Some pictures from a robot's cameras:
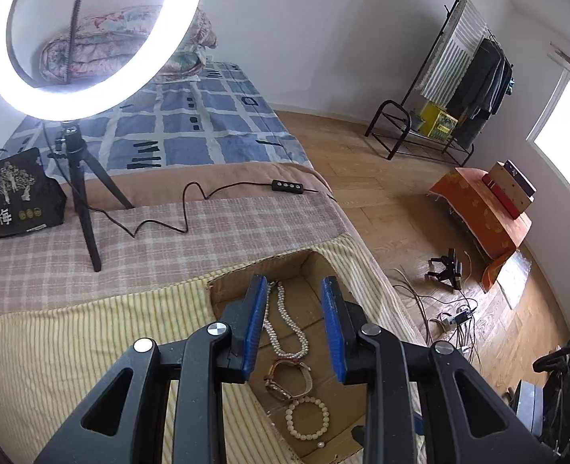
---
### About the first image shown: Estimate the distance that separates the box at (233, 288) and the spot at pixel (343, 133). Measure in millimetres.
Roughly 1658 mm

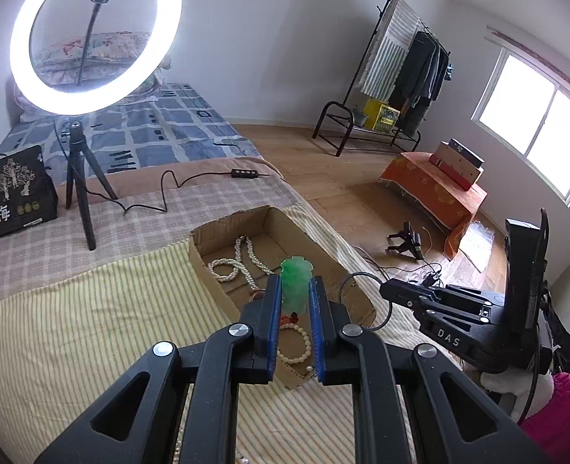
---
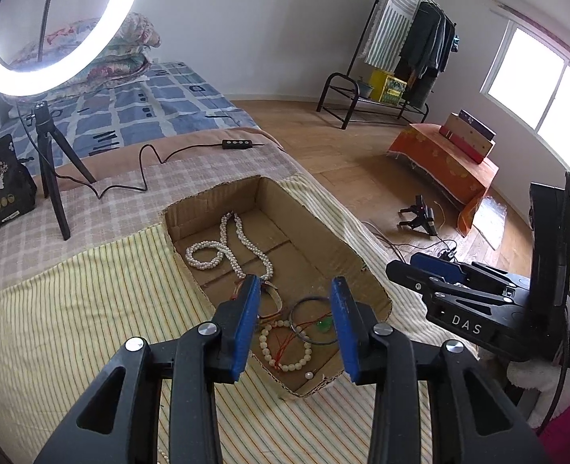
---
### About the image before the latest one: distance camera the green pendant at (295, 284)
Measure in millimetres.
Roughly 120 mm

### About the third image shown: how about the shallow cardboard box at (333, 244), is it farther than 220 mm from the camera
Yes

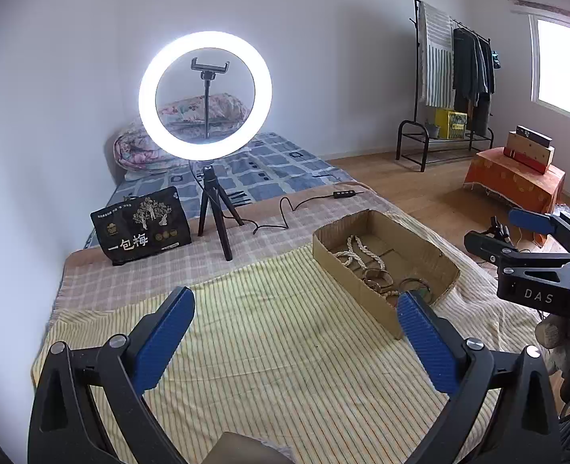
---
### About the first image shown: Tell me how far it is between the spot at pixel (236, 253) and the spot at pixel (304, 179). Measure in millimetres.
Roughly 270 mm

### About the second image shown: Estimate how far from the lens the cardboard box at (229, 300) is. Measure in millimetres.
Roughly 281 mm

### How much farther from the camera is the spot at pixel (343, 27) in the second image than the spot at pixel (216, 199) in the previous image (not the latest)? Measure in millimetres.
1174 mm

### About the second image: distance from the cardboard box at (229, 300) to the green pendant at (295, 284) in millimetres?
Roughly 185 mm

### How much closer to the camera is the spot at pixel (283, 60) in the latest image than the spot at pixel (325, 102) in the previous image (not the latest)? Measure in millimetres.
542 mm

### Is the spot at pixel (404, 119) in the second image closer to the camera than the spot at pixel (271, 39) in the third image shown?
No

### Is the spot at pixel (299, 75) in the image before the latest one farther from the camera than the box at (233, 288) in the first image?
Yes

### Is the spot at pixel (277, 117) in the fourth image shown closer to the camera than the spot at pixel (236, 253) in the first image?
No

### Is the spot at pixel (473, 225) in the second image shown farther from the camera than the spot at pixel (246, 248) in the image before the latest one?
Yes

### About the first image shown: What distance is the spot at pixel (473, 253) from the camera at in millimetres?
Roughly 1248 mm

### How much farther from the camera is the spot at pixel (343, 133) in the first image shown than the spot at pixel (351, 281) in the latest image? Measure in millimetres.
1284 mm

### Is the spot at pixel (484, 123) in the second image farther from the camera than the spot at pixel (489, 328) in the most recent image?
Yes

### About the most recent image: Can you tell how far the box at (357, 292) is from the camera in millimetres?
Roughly 394 mm

